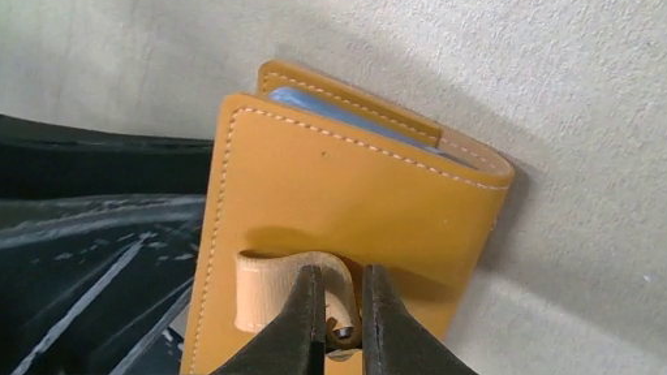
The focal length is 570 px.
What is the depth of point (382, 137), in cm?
13.4
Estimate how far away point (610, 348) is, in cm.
14.6
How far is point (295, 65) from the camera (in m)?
0.167
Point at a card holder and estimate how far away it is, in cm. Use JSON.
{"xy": [335, 189], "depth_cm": 14.0}
